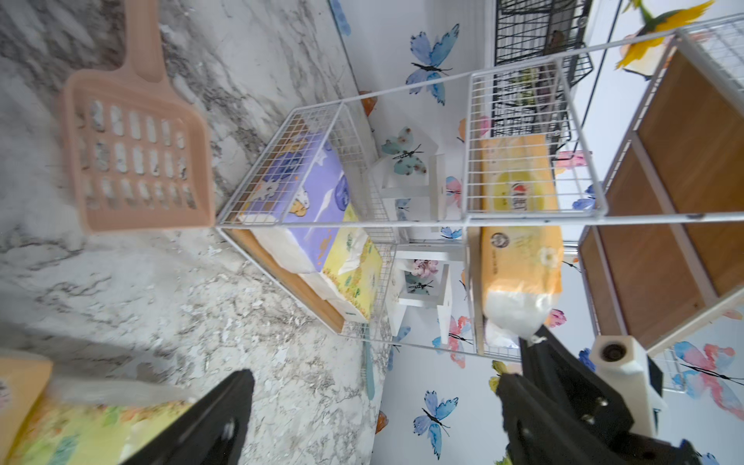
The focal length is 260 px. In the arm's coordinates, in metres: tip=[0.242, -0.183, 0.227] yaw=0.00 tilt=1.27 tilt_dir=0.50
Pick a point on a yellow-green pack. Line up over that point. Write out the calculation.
Yellow-green pack: at (353, 278)
Going straight down, the gripper lands at: (63, 325)
Offset right in the image ≈ 0.279 m
Offset up in the image ≈ -0.006 m (measured parallel to the ground, though from here the point appears above the landing spot)
Image right, in the arm's axes = (cos(yaw), sin(yaw)) = (cos(0.00), sin(0.00)) = (1.000, 0.000)
Image up, in the arm's axes = (-sin(yaw), cos(yaw)) = (0.000, 1.000)
Move = offset right * image right + offset up * image up = 0.279 * (1.000, 0.000) + (-0.006) * (0.000, 1.000) = (0.279, -0.006) m
Target = tip + move = (0.242, -0.183) + (0.279, -0.006) = (0.521, -0.189) m
Distance to move = sqrt(0.279^2 + (-0.006)^2) = 0.279 m
Lined up before moving (within 0.02 m)? 0.279 >= 0.02, so no
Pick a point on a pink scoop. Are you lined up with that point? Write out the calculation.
Pink scoop: at (132, 154)
Going straight down, the gripper lands at: (63, 325)
Offset right in the image ≈ 0.033 m
Offset up in the image ≈ 0.111 m
Image right, in the arm's axes = (cos(yaw), sin(yaw)) = (cos(0.00), sin(0.00)) = (1.000, 0.000)
Image up, in the arm's axes = (-sin(yaw), cos(yaw)) = (0.000, 1.000)
Move = offset right * image right + offset up * image up = 0.033 * (1.000, 0.000) + 0.111 * (0.000, 1.000) = (0.033, 0.111) m
Target = tip + move = (0.242, -0.183) + (0.033, 0.111) = (0.275, -0.072) m
Distance to move = sqrt(0.033^2 + 0.111^2) = 0.116 m
Lined up (within 0.02 m)? 0.116 >= 0.02, so no
